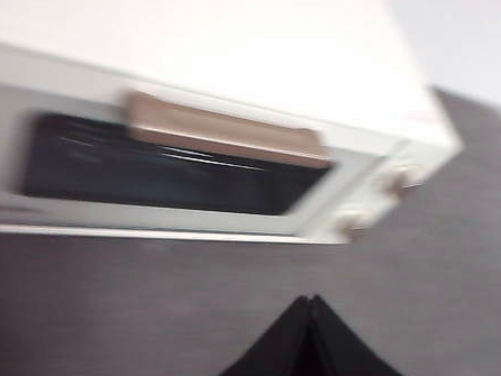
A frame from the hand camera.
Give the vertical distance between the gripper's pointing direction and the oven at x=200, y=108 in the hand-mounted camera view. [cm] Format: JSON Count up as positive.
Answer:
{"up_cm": 2.3}
